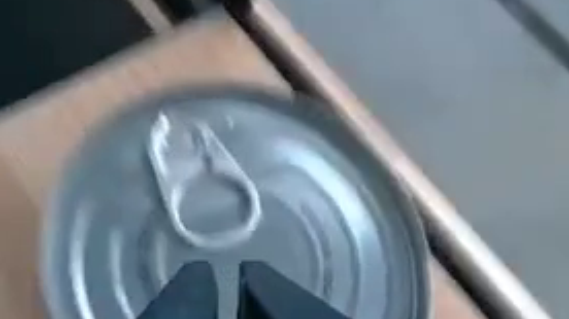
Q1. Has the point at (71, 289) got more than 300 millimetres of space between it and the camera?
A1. nope

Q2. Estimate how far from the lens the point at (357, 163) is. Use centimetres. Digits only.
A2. 16.7

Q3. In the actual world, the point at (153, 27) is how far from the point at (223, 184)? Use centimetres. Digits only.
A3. 12.8

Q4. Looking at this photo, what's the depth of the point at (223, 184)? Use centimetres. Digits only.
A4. 15.2

